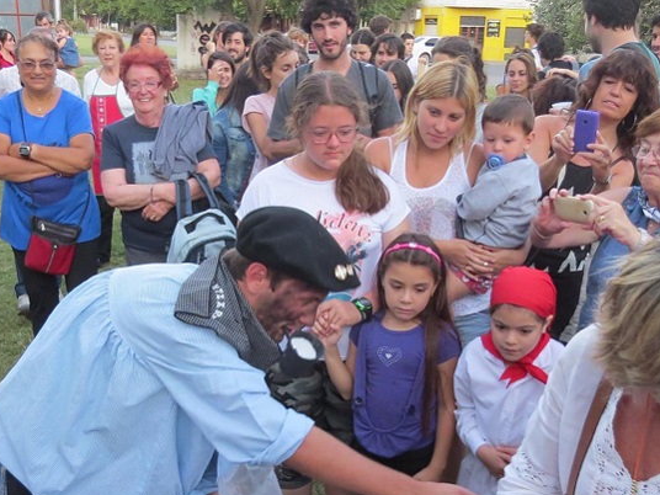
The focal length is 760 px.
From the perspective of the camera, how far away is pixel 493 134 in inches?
142

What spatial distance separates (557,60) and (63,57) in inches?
250

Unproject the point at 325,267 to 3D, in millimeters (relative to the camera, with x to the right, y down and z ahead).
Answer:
(-10, 48, 1789)

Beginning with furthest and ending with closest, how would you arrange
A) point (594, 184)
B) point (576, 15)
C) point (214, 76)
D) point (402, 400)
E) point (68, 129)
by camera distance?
point (576, 15) > point (214, 76) > point (68, 129) > point (594, 184) > point (402, 400)

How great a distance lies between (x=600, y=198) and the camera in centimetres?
299

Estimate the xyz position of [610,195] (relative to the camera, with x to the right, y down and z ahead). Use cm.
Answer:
(127, -24, 347)

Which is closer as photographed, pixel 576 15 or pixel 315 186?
pixel 315 186

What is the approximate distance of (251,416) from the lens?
1801 millimetres

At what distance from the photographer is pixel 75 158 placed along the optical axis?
16.1 feet

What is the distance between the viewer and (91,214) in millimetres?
5113

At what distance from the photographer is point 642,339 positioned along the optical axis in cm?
158

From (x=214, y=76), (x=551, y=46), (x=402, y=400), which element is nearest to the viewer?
(x=402, y=400)

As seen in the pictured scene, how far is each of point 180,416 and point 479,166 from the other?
2.20 m

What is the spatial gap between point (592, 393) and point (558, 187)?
2.24 meters

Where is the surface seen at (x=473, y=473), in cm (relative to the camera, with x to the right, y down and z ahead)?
(58, 91, 303)

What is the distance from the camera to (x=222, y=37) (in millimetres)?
8837

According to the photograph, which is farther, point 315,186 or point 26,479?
point 315,186

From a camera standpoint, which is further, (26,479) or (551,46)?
(551,46)

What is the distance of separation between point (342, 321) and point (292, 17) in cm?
3931

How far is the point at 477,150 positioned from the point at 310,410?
4.86 ft

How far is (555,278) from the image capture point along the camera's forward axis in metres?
3.74

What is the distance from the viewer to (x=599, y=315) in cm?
176

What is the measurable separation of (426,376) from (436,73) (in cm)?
146
